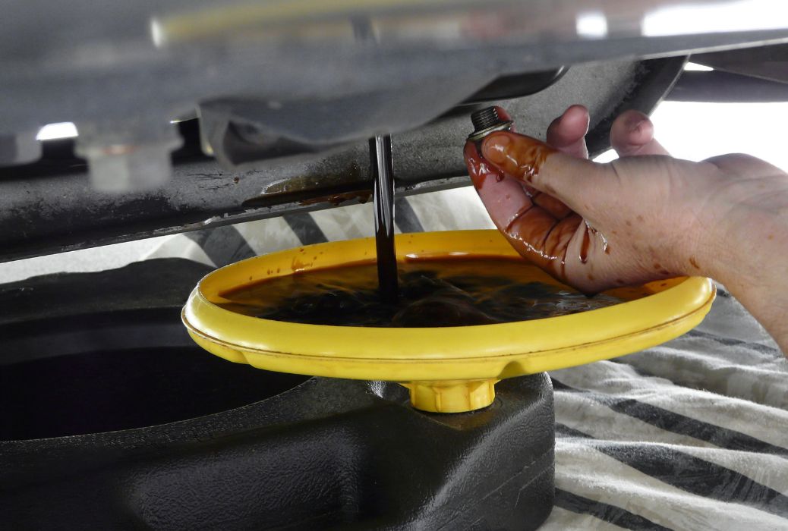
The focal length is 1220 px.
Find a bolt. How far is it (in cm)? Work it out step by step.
Location: (127, 155)
Opposite edges: (78, 155), (181, 144)
Span in pixels = sqrt((181 - 78)**2 + (155 - 144)**2) = 104 px
True span ~ 3.2 cm
Depth = focal length * true span / span in pixels = 1220 * 3.2 / 104 = 37.5 cm
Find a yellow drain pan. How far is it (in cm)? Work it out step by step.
Location: (434, 348)
Opposite edges: (182, 317), (690, 328)
Span in pixels = sqrt((690 - 182)**2 + (328 - 317)**2) = 508 px
True span ~ 23.1 cm
Depth = focal length * true span / span in pixels = 1220 * 23.1 / 508 = 55.5 cm
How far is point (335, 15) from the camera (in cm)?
37.7
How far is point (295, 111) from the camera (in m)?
0.396
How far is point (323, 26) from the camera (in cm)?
37.7
